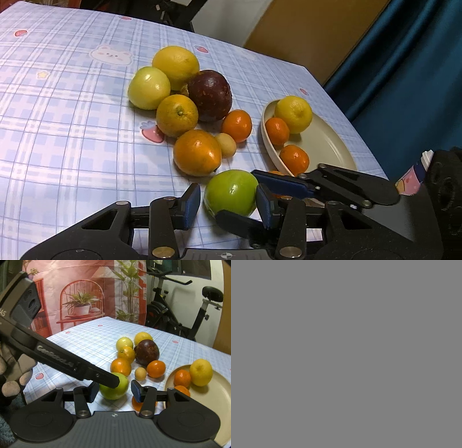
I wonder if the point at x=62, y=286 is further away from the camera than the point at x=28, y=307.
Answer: Yes
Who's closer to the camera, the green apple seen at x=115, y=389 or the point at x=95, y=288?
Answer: green apple seen at x=115, y=389
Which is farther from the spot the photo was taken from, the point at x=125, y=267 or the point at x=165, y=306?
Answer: point at x=165, y=306
